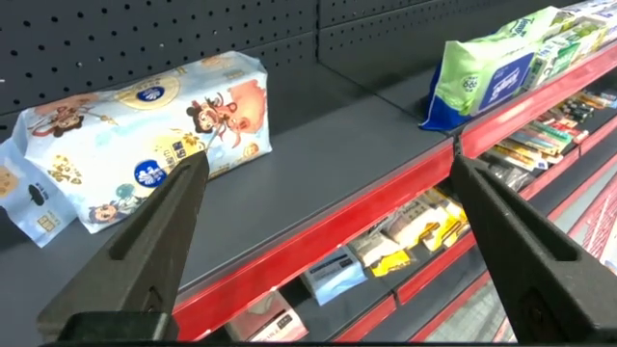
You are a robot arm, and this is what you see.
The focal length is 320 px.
- pixel (277,104) depth value: 18.5 in
- pixel (490,131) depth value: 17.0 in
- pixel (370,179) depth value: 13.7 in
- pixel (297,40) depth value: 21.4 in
- pixel (222,68) depth value: 12.7 in
- pixel (544,130) depth value: 40.5 in
- pixel (536,99) z distance from camera: 19.1 in
